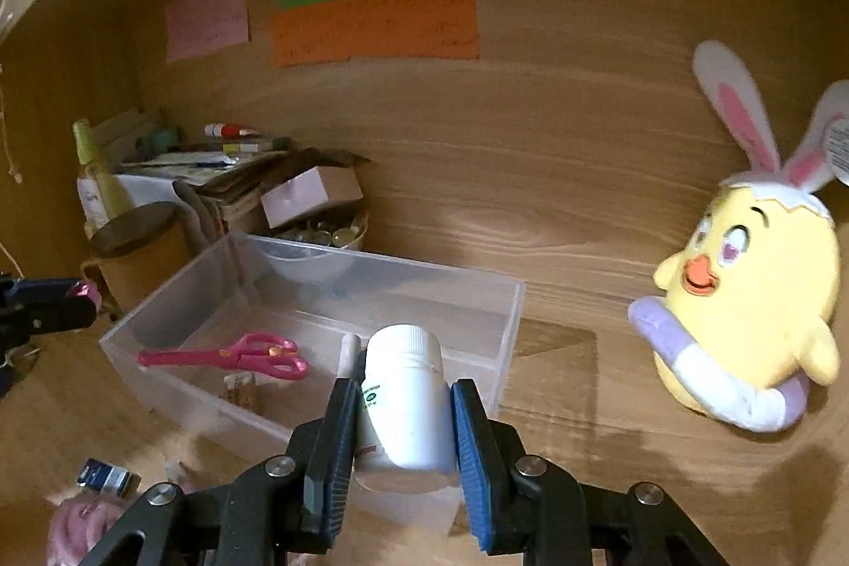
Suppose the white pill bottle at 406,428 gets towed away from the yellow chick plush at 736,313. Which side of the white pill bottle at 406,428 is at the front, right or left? Left
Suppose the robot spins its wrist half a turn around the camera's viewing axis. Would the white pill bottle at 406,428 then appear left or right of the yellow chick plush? Right
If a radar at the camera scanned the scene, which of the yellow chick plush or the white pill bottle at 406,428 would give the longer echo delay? The yellow chick plush
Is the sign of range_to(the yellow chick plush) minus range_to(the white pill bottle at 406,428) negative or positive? Positive
